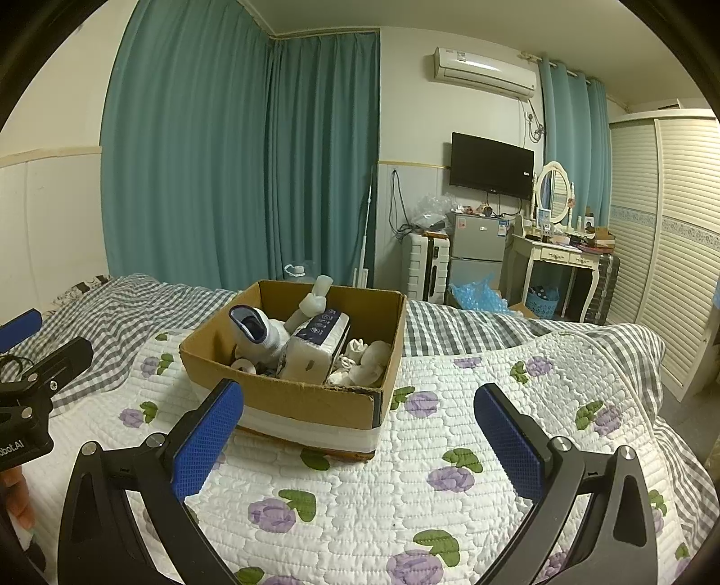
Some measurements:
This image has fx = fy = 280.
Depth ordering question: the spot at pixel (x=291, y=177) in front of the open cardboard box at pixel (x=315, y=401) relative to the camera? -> nope
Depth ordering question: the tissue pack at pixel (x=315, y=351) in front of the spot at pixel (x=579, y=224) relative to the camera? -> yep
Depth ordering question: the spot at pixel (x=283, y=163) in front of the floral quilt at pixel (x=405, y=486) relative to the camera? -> nope
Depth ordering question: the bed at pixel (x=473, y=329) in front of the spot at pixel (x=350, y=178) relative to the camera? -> yep
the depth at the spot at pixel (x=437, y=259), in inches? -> 69.3 in
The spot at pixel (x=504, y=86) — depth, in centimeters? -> 150.1 cm
